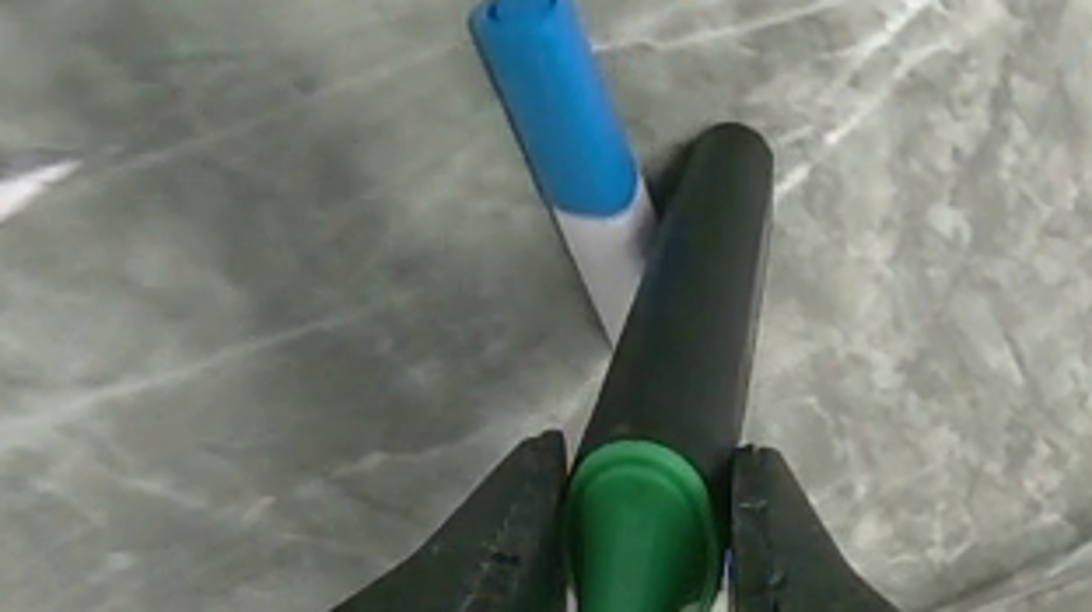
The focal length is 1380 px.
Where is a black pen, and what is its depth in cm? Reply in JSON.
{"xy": [694, 278], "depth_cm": 16.4}
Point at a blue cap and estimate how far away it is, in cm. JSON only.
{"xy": [554, 85], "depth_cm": 16.5}
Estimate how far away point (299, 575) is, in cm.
19.2
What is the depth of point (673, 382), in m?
0.144
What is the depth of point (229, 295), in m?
0.164
